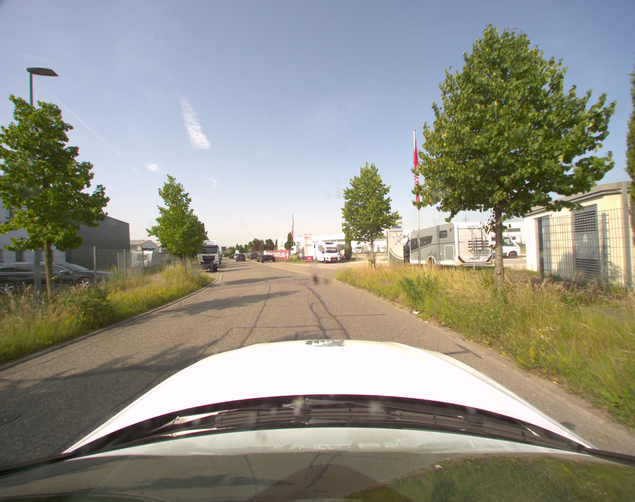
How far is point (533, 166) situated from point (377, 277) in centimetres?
644

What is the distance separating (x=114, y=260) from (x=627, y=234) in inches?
769

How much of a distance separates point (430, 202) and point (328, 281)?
859cm

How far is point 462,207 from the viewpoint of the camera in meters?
4.88

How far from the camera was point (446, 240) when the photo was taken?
1385 centimetres

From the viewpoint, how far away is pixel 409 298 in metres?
6.22

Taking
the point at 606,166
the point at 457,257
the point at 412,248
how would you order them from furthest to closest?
the point at 412,248 → the point at 457,257 → the point at 606,166

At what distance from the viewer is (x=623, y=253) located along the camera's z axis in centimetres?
608

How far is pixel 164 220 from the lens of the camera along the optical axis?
38.0 feet

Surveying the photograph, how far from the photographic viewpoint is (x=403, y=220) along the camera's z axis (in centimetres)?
1762

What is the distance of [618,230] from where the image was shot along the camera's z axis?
6.17 meters

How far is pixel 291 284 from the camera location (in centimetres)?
1201

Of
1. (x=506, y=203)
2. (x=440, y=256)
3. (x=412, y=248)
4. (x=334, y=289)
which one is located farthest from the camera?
(x=412, y=248)

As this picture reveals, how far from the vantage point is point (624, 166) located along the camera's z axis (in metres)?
5.18

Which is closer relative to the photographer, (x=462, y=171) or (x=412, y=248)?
(x=462, y=171)

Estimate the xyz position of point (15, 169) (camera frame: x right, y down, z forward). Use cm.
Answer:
(-599, -154, 464)

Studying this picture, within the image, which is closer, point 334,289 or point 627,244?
point 627,244

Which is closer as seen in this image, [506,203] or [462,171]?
[462,171]

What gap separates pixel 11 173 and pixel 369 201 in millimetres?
11158

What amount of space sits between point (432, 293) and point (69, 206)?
9086 mm

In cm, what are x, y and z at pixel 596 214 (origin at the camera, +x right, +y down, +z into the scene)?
(745, -95, 646)

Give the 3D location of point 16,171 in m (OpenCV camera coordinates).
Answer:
(-6.28, -1.58, 4.88)

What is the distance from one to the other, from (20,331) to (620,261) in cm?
1384
